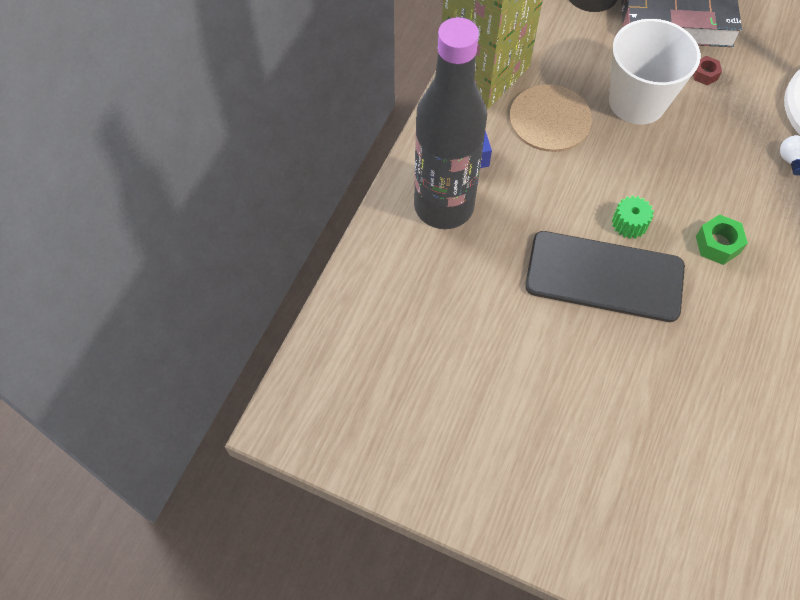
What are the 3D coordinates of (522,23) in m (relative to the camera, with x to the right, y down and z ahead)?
(0.119, -0.269, 0.829)

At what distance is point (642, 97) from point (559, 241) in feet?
0.556

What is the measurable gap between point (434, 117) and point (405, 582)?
3.538ft

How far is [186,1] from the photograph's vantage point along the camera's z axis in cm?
103.5

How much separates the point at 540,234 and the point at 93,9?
0.514 meters

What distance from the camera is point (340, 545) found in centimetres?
157.6

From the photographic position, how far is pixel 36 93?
0.846m

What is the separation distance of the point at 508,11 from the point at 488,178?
0.161 m

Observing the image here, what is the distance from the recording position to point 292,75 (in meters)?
1.413

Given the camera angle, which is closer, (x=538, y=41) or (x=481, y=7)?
(x=481, y=7)

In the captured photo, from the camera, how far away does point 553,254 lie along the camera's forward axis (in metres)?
0.806

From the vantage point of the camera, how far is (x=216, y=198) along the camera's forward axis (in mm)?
1319

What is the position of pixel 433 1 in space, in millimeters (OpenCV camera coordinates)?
(86, -770, 2195)

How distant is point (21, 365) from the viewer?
0.999m

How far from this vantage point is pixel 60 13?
2.741 feet

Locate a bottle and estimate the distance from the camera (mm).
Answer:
(450, 131), 699 mm

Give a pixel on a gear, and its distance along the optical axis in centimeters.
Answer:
[632,217], 80.6 centimeters

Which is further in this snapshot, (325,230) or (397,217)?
(325,230)

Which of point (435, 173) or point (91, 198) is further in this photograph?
point (91, 198)
